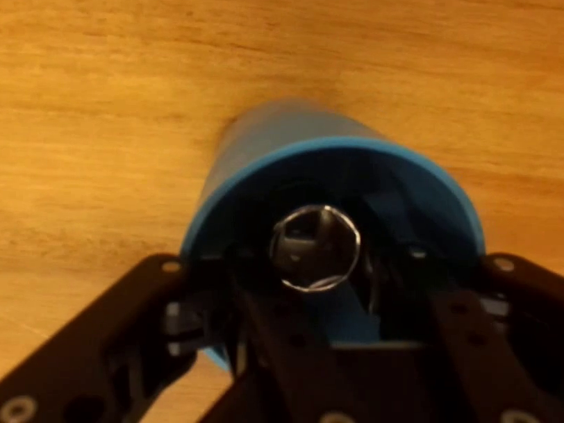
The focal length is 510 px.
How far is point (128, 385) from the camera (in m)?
0.097
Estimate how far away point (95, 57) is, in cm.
19.4
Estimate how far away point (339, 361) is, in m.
0.084
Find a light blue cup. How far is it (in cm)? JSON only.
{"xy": [434, 210], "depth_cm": 14.2}
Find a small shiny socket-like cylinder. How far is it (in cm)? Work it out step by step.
Pixel: (317, 239)
Edge pixels: (315, 205), (315, 292)
Size in the image = 292 - 205 = 87 px
Real size ≈ 2.6 cm
Depth = focal length * real size / size in the image = 510 * 2.6 / 87 = 15.2 cm
